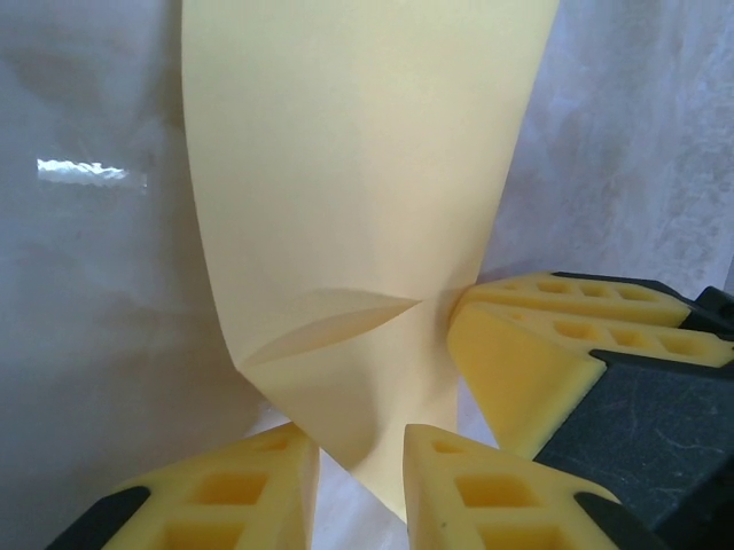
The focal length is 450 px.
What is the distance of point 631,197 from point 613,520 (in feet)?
0.692

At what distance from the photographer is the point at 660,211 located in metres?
0.266

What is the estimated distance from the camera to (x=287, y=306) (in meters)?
0.092

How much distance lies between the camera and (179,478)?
0.067 meters

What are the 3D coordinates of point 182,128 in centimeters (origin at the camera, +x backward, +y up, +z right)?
(-7.2, 2.4, -2.9)

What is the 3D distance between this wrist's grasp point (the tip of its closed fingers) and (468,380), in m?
0.034

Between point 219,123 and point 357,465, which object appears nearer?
point 219,123

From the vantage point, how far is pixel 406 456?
0.089 meters

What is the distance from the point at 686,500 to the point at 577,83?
0.134 meters

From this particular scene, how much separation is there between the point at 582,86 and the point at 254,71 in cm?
13.5

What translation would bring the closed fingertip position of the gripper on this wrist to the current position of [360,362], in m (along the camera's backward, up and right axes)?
(-0.010, 0.015, -0.001)

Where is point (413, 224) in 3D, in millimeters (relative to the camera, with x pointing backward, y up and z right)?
(-113, 14, 13)

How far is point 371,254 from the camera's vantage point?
0.105m

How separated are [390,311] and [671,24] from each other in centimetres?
20.9

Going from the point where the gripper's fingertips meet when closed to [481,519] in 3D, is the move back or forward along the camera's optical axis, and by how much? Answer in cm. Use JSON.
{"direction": "back", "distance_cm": 3.6}

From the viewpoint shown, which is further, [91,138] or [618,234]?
[618,234]

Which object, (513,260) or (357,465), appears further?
(513,260)

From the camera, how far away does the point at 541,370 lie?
3.61 inches

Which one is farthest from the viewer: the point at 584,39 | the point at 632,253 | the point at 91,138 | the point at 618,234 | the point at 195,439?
the point at 632,253

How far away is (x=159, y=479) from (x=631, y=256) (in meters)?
0.259

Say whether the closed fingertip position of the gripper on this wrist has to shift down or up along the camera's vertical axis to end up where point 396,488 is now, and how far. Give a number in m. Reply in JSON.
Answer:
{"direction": "down", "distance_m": 0.020}

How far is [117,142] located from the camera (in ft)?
0.219

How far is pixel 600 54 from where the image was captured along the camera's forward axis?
0.166m

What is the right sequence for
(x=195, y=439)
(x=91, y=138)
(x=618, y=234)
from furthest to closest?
(x=618, y=234)
(x=195, y=439)
(x=91, y=138)

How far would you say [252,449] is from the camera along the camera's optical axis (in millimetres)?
76

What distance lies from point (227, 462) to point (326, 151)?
0.196 ft

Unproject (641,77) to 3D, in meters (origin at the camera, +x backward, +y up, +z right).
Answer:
(-0.199, 0.090, 0.126)
